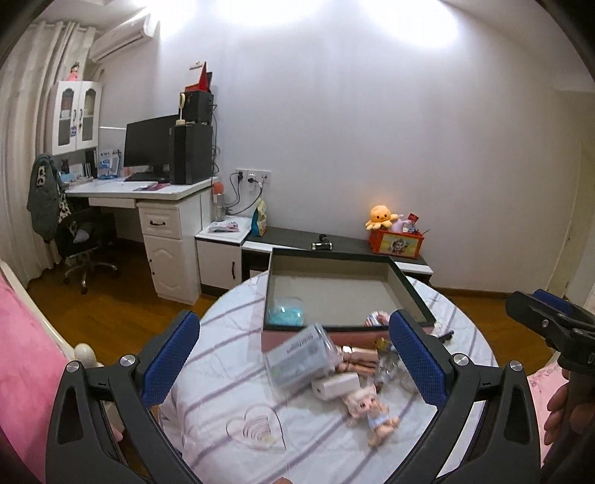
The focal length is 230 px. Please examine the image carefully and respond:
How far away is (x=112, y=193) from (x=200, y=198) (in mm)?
591

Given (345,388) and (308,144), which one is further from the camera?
(308,144)

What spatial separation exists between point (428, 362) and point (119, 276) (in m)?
2.014

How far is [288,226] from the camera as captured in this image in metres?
1.608

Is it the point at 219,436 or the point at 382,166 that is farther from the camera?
the point at 382,166

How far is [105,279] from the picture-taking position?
138.9 cm

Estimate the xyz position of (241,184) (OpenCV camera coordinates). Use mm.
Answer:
(-345, -415, 1512)

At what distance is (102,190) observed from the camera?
3.704 ft

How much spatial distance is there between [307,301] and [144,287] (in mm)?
1508

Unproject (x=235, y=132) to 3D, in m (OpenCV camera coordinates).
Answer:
(-0.380, -0.759, 1.385)

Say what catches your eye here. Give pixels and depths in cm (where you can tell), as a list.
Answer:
- monitor (148, 149): 131.8 cm
- table (223, 402): 22.1 cm
- clear plastic case (301, 355)
- white charger (334, 385): 23.1 cm
- pink bed (26, 357)
- dark-rimmed shallow box (405, 288): 42.2 cm

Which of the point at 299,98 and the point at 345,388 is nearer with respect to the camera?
the point at 345,388

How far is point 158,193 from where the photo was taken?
104.1cm

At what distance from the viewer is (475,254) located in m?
1.487

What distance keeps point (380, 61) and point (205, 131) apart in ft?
4.070

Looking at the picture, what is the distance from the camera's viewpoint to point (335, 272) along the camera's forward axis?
520mm

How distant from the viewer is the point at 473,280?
1576 mm

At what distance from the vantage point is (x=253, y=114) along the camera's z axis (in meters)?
1.327
